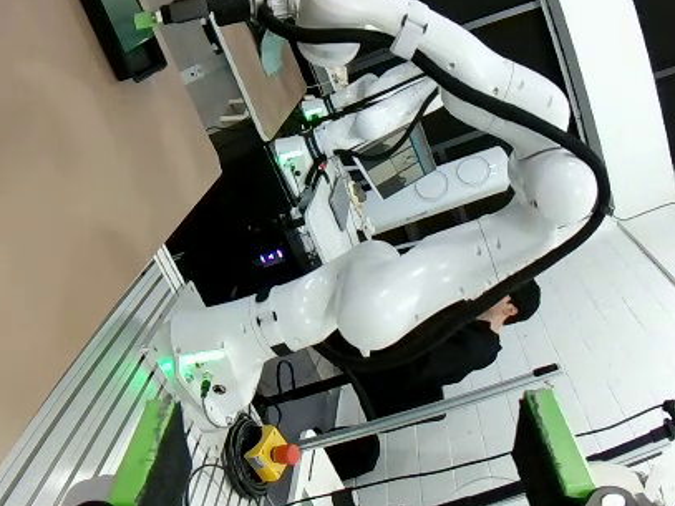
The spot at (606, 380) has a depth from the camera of 3.173 m.
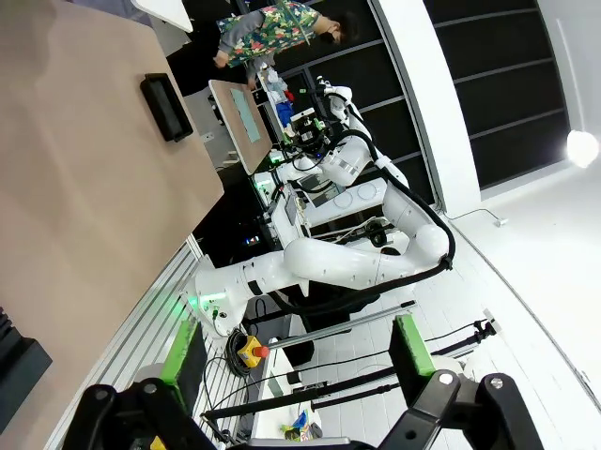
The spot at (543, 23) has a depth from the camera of 3.675 m.
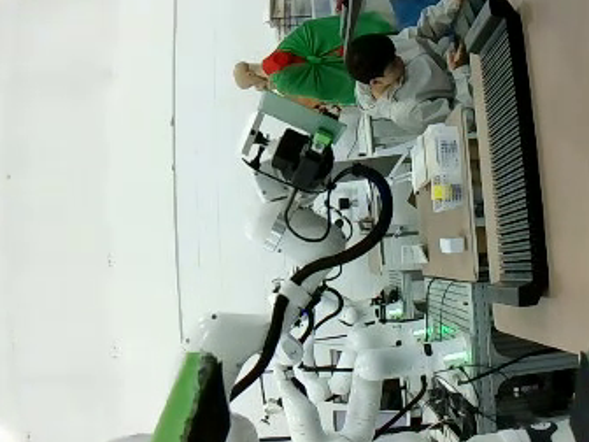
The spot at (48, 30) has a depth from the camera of 5.576 m.
